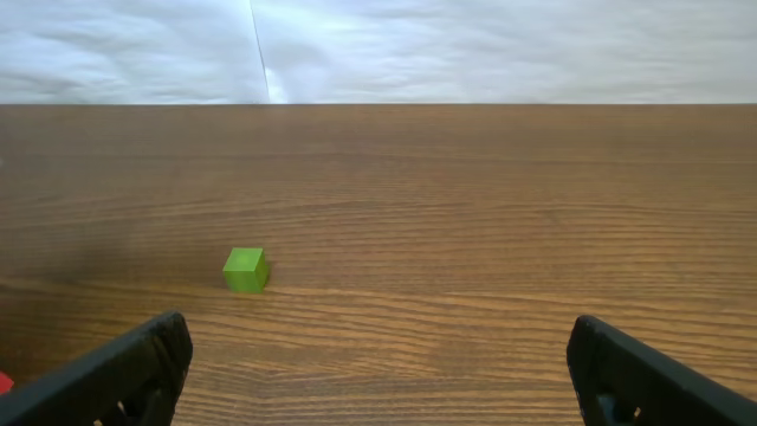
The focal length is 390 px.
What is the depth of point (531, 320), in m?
0.294
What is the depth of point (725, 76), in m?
0.575
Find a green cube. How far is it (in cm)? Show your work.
Position in the image: (244, 271)
Edges: (222, 270), (267, 270)
Size in pixels = 267 - 222 = 45 px
True size ≈ 3.6 cm
Depth = focal length * true size / size in pixels = 390 * 3.6 / 45 = 31.2 cm
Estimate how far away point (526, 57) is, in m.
0.574
